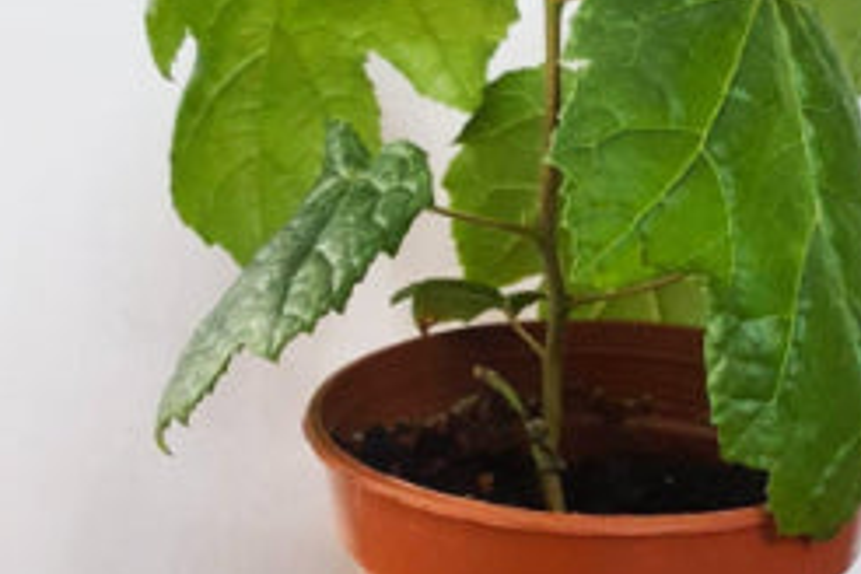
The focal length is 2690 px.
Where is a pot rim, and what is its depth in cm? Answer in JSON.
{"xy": [509, 509], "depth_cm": 58.4}
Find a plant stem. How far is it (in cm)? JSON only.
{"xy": [551, 96], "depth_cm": 62.0}
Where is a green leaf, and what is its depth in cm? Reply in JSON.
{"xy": [747, 208], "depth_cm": 55.9}
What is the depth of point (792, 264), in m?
0.560
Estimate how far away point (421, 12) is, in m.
0.680
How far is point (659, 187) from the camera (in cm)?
55.3
